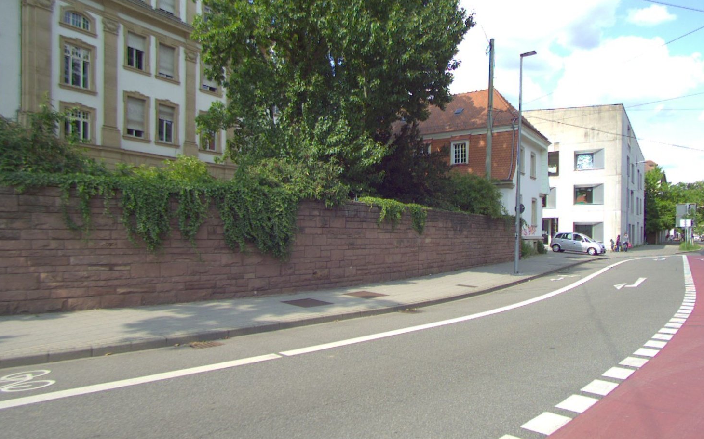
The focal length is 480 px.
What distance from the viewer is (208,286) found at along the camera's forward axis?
10.6m

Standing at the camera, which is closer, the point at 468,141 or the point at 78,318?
the point at 78,318

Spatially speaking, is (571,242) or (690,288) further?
(571,242)

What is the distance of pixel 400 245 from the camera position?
15.8 metres

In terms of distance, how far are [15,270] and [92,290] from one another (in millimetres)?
1283

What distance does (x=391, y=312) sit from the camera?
34.0 feet

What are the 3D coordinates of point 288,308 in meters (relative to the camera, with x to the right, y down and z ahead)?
(-1.30, 1.76, 9.79)

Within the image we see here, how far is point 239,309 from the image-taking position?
953 centimetres

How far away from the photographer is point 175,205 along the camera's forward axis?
400 inches

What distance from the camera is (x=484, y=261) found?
2238 centimetres

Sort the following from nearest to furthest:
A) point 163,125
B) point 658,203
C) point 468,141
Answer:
point 468,141
point 163,125
point 658,203

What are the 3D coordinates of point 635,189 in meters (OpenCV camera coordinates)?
(32.99, -3.33, 55.55)

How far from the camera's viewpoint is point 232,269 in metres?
11.0

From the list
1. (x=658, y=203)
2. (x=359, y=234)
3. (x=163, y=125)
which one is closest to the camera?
(x=359, y=234)

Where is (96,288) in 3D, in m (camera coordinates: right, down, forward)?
(-4.93, 1.29, 9.23)

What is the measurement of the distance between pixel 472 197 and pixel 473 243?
253 centimetres

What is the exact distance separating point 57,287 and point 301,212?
221 inches

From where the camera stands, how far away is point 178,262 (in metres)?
10.2

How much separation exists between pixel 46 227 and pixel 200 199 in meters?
2.91

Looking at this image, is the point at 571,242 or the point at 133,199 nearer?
the point at 133,199

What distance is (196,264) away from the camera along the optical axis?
34.3 feet

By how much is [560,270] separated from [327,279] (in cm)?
1370

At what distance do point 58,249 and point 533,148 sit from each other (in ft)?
100
